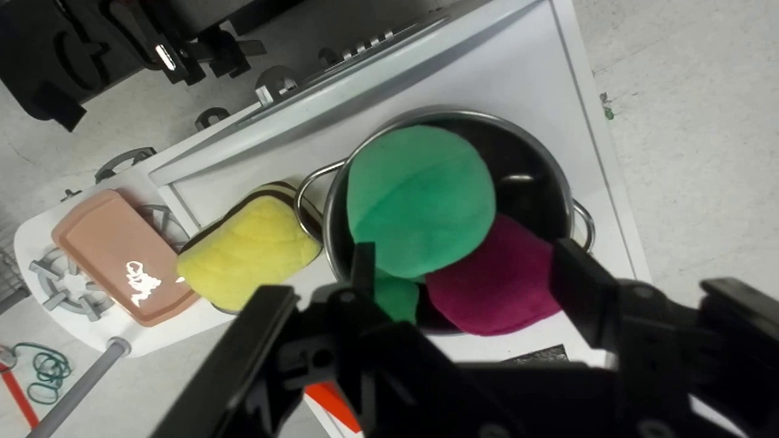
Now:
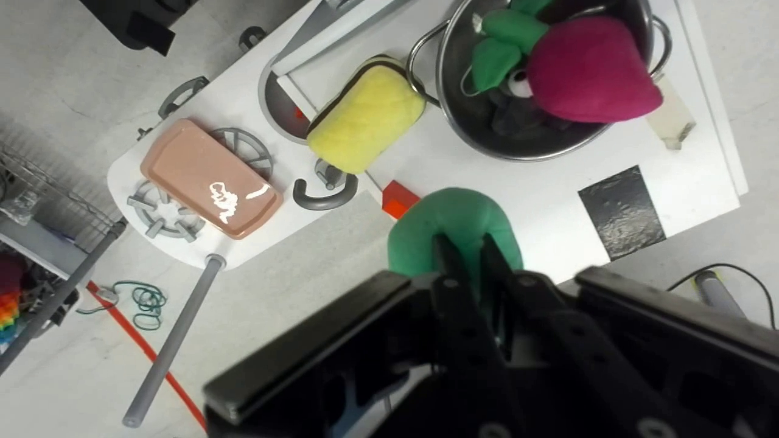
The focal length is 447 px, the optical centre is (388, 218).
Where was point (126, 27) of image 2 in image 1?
[32, 97]
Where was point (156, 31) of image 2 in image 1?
[64, 105]
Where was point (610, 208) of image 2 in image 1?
hidden
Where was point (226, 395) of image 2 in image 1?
on the gripper
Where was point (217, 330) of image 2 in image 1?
[121, 415]
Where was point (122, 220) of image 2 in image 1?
hidden
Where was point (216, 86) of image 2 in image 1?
[154, 162]
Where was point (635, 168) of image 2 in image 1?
[559, 347]
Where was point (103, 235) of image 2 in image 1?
[13, 291]
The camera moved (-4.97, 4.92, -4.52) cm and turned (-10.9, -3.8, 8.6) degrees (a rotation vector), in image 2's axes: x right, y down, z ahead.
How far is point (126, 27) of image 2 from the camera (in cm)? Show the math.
In image 1: (32, 97)
Lens distortion: small
Without the rotation = (32, 97) rotated by (10.9, 3.8, -8.6) degrees = (39, 64)
Disparity in x = 39 - 126 = -87 px
Pixels from centre = 39 - 388 = -349 px
Depth = (focal length * move right - pixels from centre * move ahead) / disparity = (447 * (-4.97) - (-349) * (-4.52)) / (-87) = (-2221.59 - 1577.48) / (-87) = -3799.07 / (-87) = 43.7 cm
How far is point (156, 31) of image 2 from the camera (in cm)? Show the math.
In image 1: (64, 105)
Lens distortion: small
Without the rotation = (64, 105) rotated by (10.9, 3.8, -8.6) degrees = (71, 67)
Disparity in x = 71 - 156 = -85 px
Pixels from centre = 71 - 388 = -317 px
Depth = (focal length * move right - pixels from centre * move ahead) / disparity = (447 * (-4.97) - (-317) * (-4.52)) / (-85) = (-2221.59 - 1432.84) / (-85) = -3654.43 / (-85) = 43.0 cm
